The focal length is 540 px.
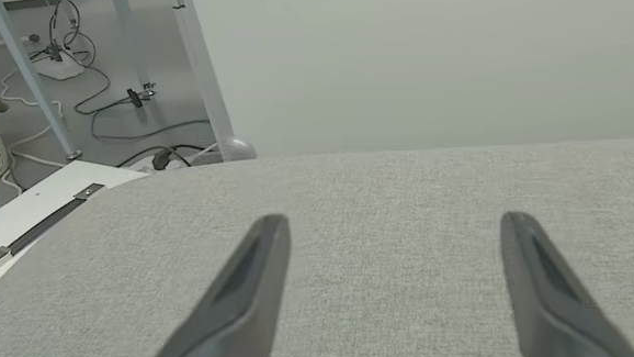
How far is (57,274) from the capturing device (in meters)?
0.382

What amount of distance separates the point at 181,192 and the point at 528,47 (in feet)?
1.296

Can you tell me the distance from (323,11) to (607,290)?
45.5 cm

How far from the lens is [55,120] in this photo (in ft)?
4.444

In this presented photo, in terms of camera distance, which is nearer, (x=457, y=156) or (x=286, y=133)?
(x=457, y=156)

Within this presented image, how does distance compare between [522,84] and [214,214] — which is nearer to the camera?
[214,214]

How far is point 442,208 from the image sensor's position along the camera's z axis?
340mm

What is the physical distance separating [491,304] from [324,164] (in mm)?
205

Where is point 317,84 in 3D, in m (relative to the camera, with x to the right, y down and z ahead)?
(0.003, -0.117, 0.669)

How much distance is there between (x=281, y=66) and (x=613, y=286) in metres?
0.494

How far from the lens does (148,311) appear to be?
319 mm

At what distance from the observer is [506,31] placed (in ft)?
1.864

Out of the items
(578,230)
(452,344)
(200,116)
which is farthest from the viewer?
(200,116)

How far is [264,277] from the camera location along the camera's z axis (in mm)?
88

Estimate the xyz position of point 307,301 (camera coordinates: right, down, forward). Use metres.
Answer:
(-0.004, 0.067, 0.294)

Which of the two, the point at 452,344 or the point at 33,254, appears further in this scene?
the point at 33,254

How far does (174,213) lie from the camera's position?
1.342ft

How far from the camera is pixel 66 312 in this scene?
0.340 m

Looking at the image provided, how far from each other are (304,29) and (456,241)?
1.301ft

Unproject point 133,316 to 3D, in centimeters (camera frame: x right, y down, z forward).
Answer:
(-10.5, 8.0, 32.0)

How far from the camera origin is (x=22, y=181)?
4.368 feet

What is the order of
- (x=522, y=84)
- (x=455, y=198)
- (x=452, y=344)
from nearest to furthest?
(x=452, y=344)
(x=455, y=198)
(x=522, y=84)

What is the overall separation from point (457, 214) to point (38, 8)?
2852 mm
